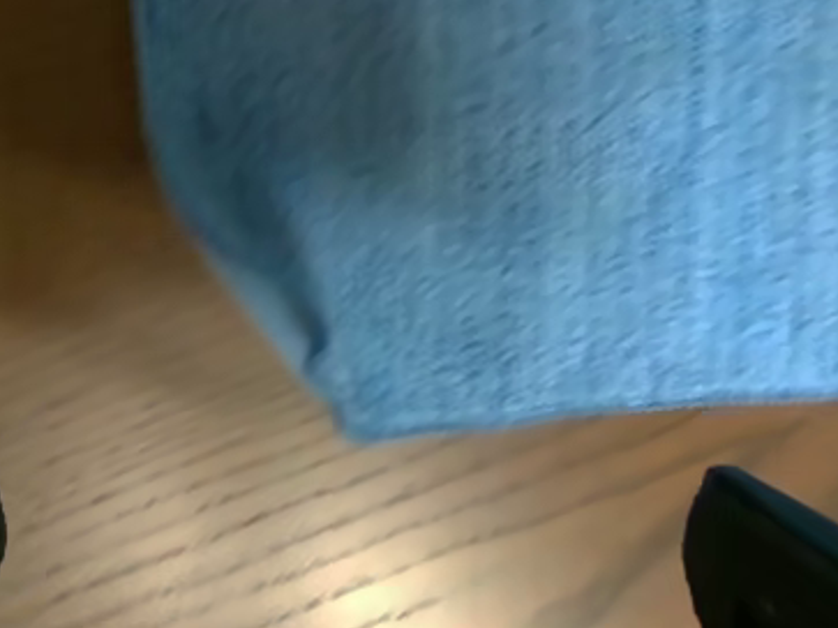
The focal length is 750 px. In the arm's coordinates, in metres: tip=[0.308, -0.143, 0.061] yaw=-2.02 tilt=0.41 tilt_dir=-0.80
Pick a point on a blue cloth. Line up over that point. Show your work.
Blue cloth: pixel (605, 81)
Going straight down, the gripper lands at: (285, 366)
Gap right in the image ≈ 0.073 m
Gap up in the image ≈ 0.064 m
Image right, in the arm's axes = (cos(yaw), sin(yaw)) = (cos(-2.02), sin(-2.02)) = (-0.434, -0.901)
Image up, in the arm's axes = (-sin(yaw), cos(yaw)) = (0.901, -0.434)
Move = gap right × image right + gap up × image up = 0.073 × (-0.434, -0.901) + 0.064 × (0.901, -0.434) = (0.026, -0.094) m
Goal = tip + move = (0.308, -0.143) + (0.026, -0.094) = (0.334, -0.237) m
Distance to move = √(0.026² + (-0.094)²) = 0.098 m
Lined up already (within 0.02 m)? 0.098 ≥ 0.02, so no
